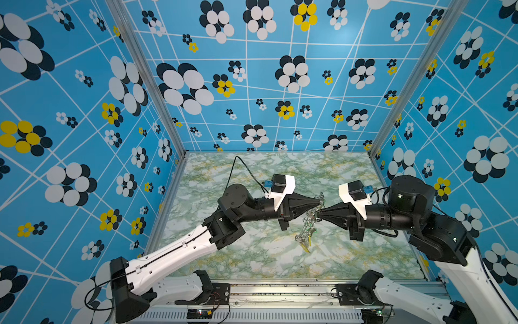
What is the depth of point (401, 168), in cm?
100.4
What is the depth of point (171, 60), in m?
0.846
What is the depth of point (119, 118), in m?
0.737
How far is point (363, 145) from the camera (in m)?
1.223
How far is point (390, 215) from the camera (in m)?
0.433
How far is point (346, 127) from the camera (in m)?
1.125
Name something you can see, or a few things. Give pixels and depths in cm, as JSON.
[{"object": "aluminium base rail", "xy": [253, 303], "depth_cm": 73.3}]
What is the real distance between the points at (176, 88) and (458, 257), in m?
1.118
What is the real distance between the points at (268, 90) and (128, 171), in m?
0.707
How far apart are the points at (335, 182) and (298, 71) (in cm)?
59.5
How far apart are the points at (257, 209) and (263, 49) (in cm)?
68.9
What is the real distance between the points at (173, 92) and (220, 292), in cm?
90.6
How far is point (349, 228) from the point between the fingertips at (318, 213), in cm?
8.0
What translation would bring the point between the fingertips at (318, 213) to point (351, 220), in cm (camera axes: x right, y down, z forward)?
6.3, 0.5, -4.9
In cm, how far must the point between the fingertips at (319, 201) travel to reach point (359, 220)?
9.5
